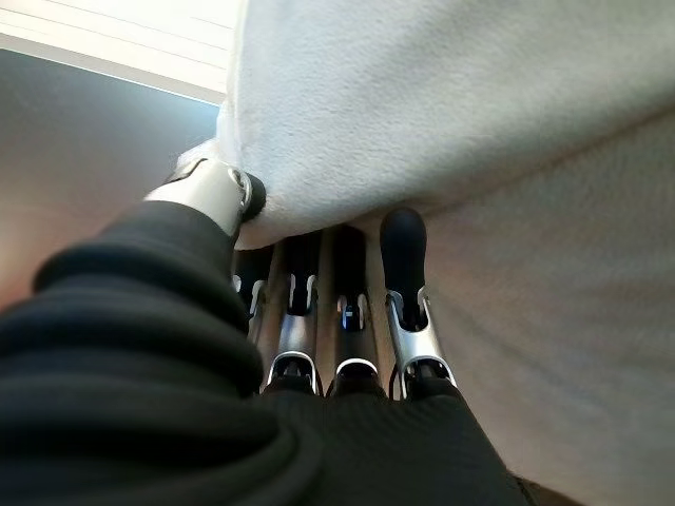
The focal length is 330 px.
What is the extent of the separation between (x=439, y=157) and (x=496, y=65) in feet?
0.099

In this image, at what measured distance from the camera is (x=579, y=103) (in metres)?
0.095

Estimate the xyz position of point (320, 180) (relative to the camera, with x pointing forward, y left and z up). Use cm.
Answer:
(10.4, -0.2, 1.7)

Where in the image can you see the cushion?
[442,95]

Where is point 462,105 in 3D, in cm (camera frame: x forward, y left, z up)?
(10.1, -4.4, 3.8)

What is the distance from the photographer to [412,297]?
10.2cm

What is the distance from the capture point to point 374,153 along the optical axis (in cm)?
10.3

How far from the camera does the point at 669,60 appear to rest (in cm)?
8.8

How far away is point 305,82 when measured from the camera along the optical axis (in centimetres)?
10.9

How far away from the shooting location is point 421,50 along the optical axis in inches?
4.00

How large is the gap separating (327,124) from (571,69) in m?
0.070

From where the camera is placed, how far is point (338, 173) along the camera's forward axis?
10.4 cm

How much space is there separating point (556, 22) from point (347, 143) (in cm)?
6.6

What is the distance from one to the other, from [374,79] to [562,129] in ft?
0.183

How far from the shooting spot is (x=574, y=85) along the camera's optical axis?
0.095m
